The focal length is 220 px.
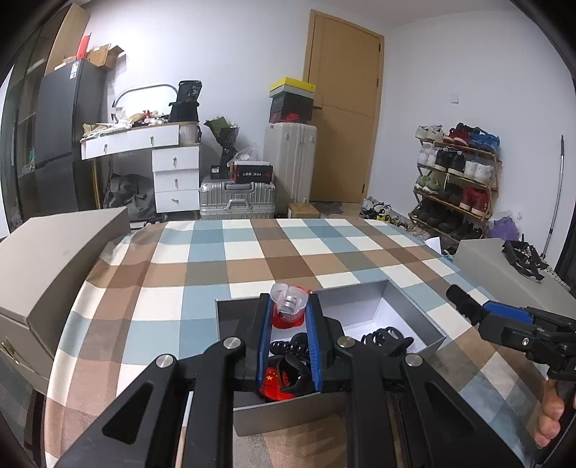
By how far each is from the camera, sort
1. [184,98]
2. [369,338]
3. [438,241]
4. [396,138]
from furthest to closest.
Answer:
[396,138] → [184,98] → [438,241] → [369,338]

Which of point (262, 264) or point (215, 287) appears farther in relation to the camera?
point (262, 264)

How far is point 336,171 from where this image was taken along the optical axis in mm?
2163

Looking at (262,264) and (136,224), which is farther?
(136,224)

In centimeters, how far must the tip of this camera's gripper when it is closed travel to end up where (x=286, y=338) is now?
10.2

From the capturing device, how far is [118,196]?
1319 mm

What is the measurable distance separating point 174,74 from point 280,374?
213.3 cm

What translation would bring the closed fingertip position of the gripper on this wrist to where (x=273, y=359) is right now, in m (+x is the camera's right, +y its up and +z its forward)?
(-0.011, -0.053, 0.026)

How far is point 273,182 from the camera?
1.529m

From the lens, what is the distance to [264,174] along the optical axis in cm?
130.3

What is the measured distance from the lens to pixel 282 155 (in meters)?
1.452

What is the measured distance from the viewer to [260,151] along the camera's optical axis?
1814mm

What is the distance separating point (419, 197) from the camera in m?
1.643

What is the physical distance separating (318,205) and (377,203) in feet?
1.935

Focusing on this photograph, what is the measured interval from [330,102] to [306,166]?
2.967 feet

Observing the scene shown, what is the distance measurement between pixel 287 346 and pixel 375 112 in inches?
100.59

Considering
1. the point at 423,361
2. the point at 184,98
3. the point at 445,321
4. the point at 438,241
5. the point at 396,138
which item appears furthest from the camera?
the point at 396,138

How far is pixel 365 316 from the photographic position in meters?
0.241

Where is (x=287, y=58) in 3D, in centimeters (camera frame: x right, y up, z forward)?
(-1.1, 169.3, 147.5)

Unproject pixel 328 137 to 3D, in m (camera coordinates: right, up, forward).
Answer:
(0.387, 1.067, 1.970)

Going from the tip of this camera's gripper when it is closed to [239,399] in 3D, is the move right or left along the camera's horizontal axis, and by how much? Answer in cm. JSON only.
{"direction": "left", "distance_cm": 4.0}

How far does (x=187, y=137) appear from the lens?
1.261m

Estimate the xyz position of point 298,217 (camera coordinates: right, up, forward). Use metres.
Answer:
(0.060, 0.182, 1.395)

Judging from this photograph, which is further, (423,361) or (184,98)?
(184,98)

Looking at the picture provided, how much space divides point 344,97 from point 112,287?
7.715 feet

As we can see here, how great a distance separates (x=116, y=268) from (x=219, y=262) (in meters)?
0.178

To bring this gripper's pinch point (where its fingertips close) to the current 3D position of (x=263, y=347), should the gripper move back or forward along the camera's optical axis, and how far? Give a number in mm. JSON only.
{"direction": "back", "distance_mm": 51}
